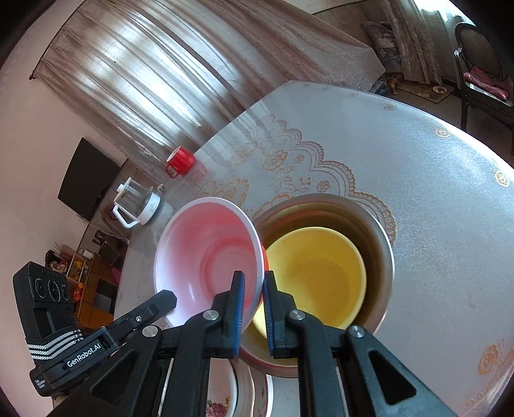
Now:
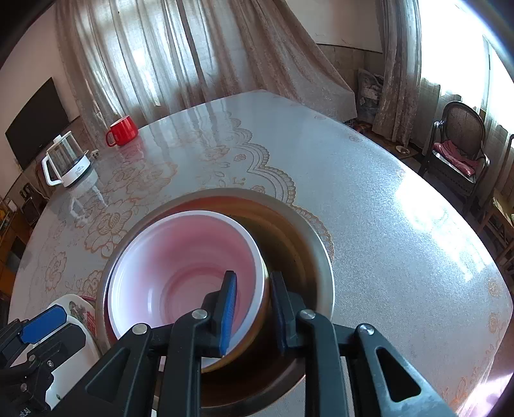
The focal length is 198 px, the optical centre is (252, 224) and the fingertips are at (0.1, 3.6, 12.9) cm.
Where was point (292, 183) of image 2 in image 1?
[350, 171]
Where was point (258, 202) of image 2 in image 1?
[326, 201]
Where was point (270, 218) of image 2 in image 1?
[338, 212]
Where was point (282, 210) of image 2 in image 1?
[345, 203]
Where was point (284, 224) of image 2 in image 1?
[349, 215]
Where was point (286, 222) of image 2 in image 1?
[350, 212]
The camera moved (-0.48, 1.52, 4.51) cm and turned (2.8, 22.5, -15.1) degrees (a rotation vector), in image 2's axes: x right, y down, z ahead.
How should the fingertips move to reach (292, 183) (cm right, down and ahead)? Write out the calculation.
Same point in image 1: (350, 171)
Lens distortion: too large to triangulate
Depth by eye ≈ 24.9 cm
Right of the camera ≈ 5.2 cm
Down from the camera ≈ -5.3 cm
Offset = (right, down, depth) − fingertips = (5.2, -5.3, 24.9) − (0.1, 3.6, 12.9) = (5.1, -8.9, 12.0) cm
Between the fingers? no
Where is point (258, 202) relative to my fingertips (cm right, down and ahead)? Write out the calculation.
Same point in image 1: (326, 201)
Lens distortion: small
Without the rotation = (326, 201) rotated by (-2.8, -22.5, 15.1) degrees = (248, 221)
Shift in y = 221 − 202 = 19 px
Pixels from centre = 221 − 224 = -3 px
Depth = (focal length × move down − pixels from centre × move ahead) ÷ shift = (198 × 1.52 − (-3) × 4.51) ÷ 19 = (300.96 − (-13.53)) ÷ 19 = 314.49 ÷ 19 = 16.6 cm
Right of the camera = (x − centre x) × depth ÷ focal length = (258 − 252) × 16.6 ÷ 198 = 0.5 cm
Down from the camera = (y − centre y) × depth ÷ focal length = (202 − 224) × 16.6 ÷ 198 = -1.8 cm
Offset = (right, down, depth) − fingertips = (0.5, -1.8, 16.6) − (0.1, 3.6, 12.9) = (0.4, -5.4, 3.7) cm
Between the fingers? no
